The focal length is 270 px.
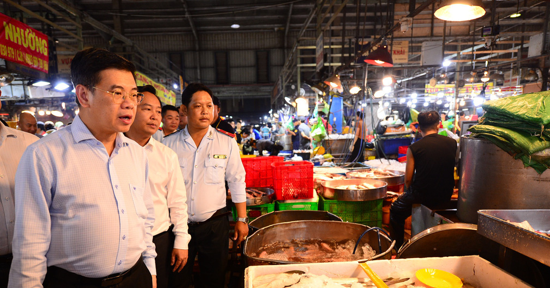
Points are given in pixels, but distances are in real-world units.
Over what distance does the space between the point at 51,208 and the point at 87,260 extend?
0.32 m

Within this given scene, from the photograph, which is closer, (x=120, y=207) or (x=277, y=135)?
(x=120, y=207)

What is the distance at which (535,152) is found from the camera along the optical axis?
6.92ft

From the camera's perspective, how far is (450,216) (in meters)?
3.09

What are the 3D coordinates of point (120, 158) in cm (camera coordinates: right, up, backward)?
(-92, -9, -155)

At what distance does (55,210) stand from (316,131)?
884cm

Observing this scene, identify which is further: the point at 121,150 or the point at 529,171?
the point at 529,171

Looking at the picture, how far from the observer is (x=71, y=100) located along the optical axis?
571 inches

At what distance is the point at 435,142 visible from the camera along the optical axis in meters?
3.90

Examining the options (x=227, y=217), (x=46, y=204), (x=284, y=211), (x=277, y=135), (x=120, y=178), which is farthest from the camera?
(x=277, y=135)

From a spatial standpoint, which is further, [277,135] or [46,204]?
[277,135]

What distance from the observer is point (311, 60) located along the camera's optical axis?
2095cm

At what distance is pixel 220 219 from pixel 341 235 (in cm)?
126

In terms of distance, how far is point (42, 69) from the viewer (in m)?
5.35

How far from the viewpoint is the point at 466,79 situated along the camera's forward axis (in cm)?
1227

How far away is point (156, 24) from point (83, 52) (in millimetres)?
16812

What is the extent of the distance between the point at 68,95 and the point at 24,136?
51.8 feet

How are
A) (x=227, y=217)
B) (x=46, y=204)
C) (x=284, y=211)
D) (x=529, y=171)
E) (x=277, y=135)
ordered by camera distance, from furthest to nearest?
1. (x=277, y=135)
2. (x=284, y=211)
3. (x=227, y=217)
4. (x=529, y=171)
5. (x=46, y=204)

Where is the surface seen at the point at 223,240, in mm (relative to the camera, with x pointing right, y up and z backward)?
(-548, -1018, -2799)

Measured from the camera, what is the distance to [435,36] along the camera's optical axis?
10.5 meters

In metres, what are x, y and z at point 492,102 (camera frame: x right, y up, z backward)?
(1.84, 0.35, -2.44)

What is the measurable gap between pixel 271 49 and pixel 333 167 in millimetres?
15010

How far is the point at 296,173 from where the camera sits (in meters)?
3.83
